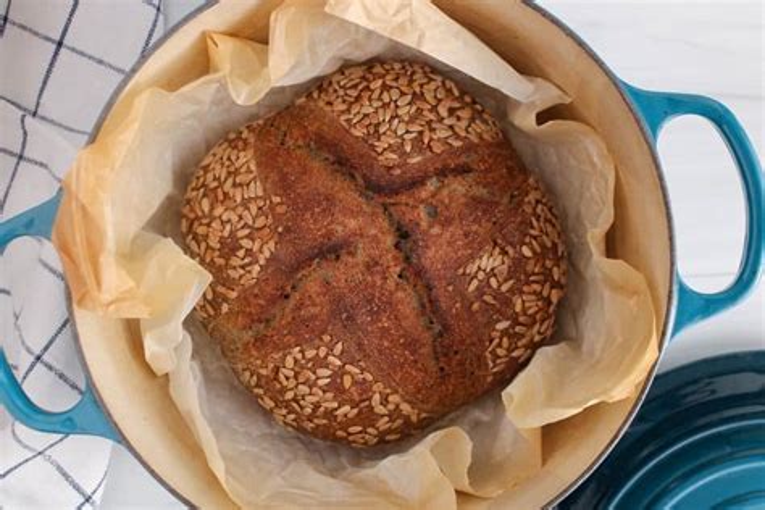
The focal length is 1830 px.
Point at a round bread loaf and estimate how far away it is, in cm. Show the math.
Pixel: (373, 255)
Opposite edges: (202, 162), (538, 346)
Size in pixels = √((538 − 202)² + (346 − 162)²) = 383 px
True size ≈ 16.5 cm
Distance from the camera = focal length × true size / size in pixels = 1830 × 16.5 / 383 = 78.8 cm
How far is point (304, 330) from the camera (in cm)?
78.8
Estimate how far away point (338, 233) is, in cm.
78.2
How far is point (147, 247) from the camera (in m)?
0.80
